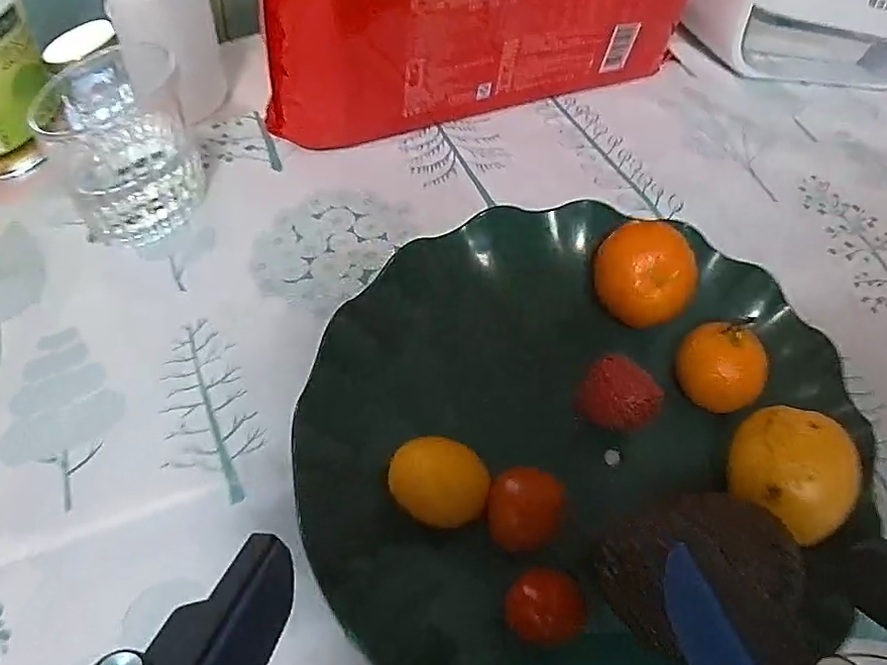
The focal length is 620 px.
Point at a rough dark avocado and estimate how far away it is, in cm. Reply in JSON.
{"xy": [641, 554], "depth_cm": 18.4}
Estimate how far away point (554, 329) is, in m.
0.273
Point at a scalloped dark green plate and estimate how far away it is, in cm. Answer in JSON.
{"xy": [433, 308], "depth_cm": 26.6}
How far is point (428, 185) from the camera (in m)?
0.327
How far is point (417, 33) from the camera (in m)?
0.279
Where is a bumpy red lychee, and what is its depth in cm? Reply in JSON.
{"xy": [619, 392], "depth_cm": 22.8}
